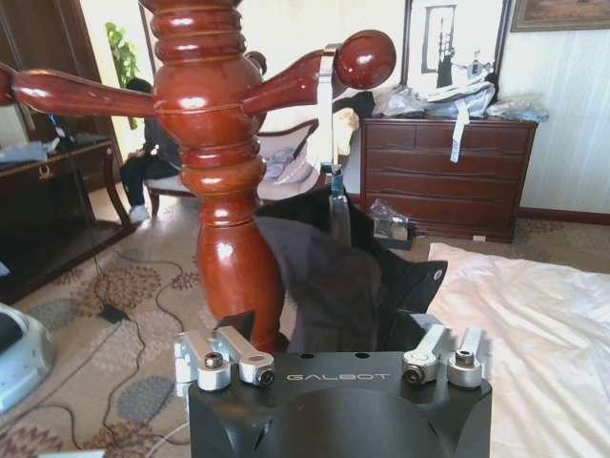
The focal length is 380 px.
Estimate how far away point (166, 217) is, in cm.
351.9
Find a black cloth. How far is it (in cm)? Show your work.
Pixel: (145, 167)
Opposite edges: (125, 191), (161, 159)
Apparent span = sqrt((161 - 125)^2 + (191 - 159)^2) = 48 px
Physical span: about 42.6 cm
Depth = focal length * physical span / apparent span = 380 * 42.6 / 48 = 337.2 cm
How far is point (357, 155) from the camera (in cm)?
337.9
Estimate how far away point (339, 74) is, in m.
0.215
